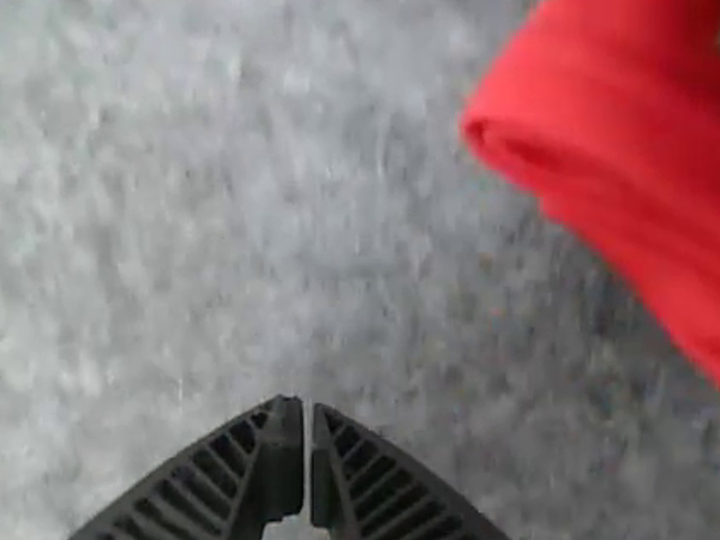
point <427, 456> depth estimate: 13.7 cm
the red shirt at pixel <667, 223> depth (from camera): 9.8 cm
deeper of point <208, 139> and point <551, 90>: Point <208, 139>
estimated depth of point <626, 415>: 13.8 cm
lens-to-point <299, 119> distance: 14.9 cm
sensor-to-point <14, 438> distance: 14.1 cm
